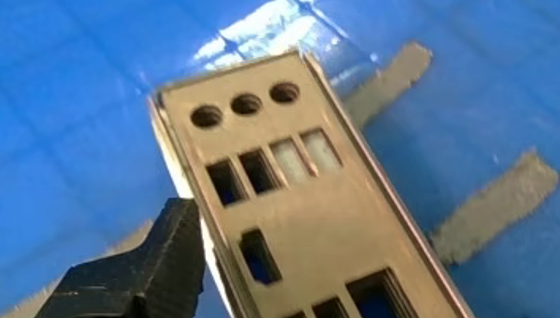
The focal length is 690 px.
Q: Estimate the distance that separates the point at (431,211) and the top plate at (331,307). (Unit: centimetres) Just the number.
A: 4.9
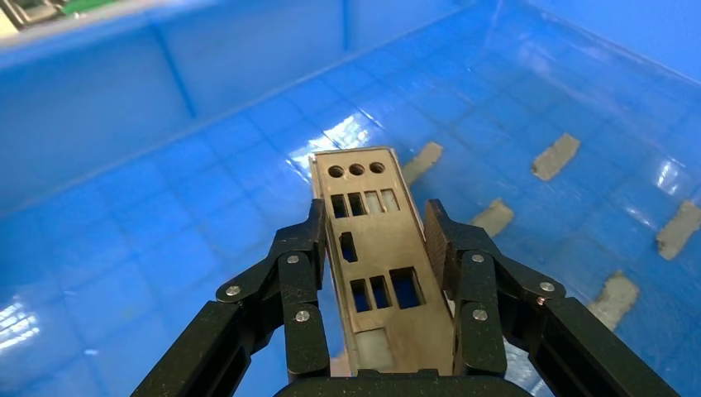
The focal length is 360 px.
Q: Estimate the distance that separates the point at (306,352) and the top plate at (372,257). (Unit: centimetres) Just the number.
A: 7.6
